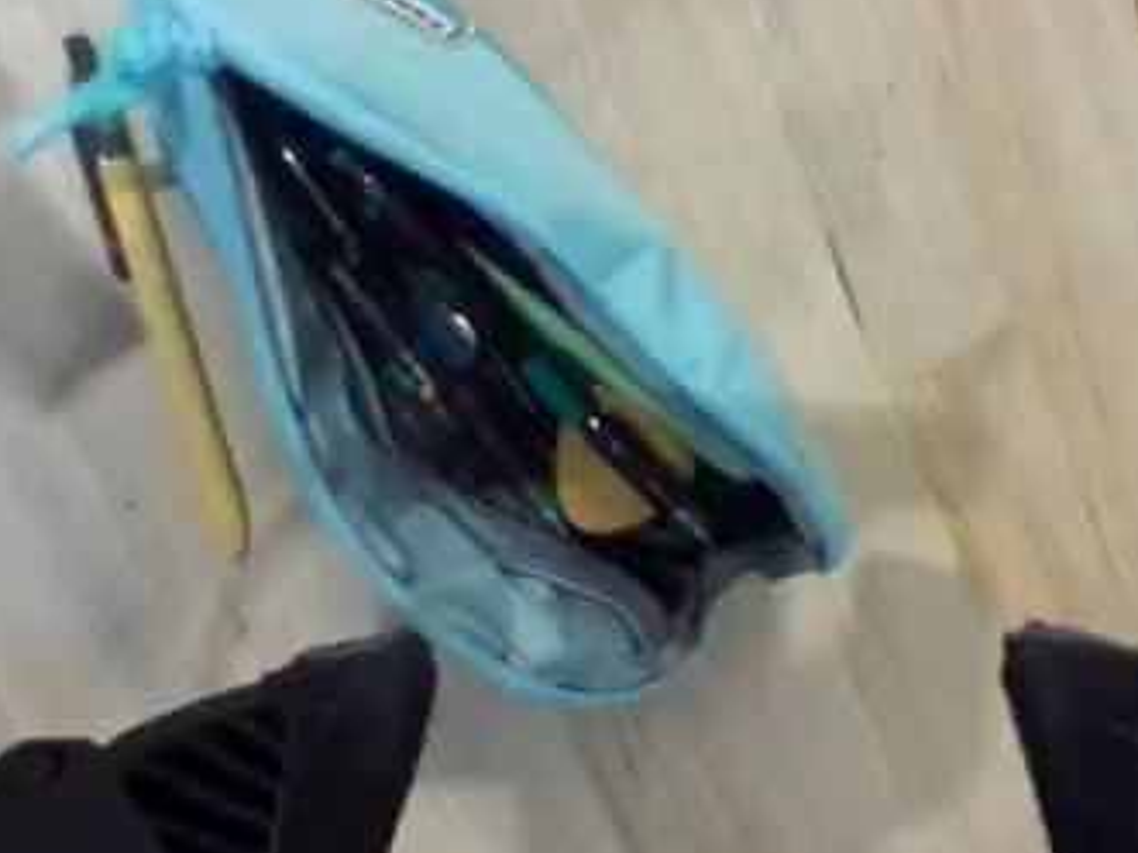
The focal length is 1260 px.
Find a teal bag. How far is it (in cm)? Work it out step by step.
Position in the image: (355, 42)
Edges: (282, 433), (606, 171)
Span in the image = sqrt((606 - 282)^2 + (433 - 171)^2) = 417 px
Physical span ≈ 9.9 cm
Depth = focal length * physical span / span in the image = 1260 * 9.9 / 417 = 29.9 cm
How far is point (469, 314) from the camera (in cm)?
33.7
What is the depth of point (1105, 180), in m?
0.393
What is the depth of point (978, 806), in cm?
42.0
